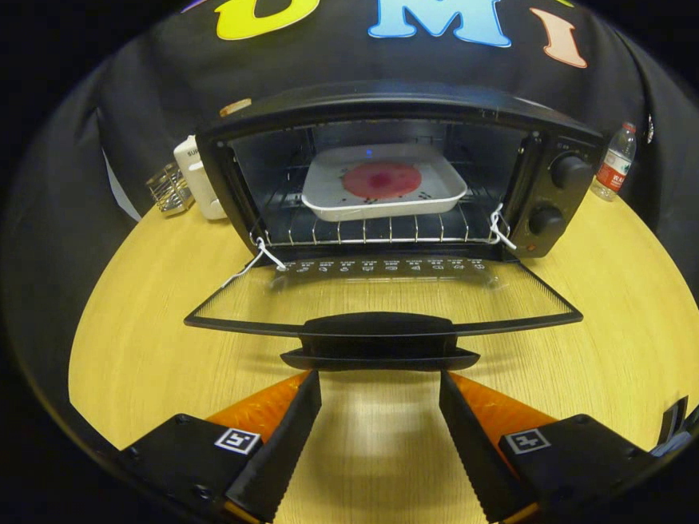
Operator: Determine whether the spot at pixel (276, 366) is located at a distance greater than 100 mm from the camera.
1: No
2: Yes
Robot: 2
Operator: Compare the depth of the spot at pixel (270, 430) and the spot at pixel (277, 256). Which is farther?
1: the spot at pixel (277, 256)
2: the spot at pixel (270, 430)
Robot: 1
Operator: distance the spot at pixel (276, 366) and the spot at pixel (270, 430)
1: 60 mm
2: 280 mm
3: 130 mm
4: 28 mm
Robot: 3
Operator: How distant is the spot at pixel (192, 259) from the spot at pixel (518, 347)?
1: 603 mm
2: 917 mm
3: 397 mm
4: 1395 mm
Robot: 3
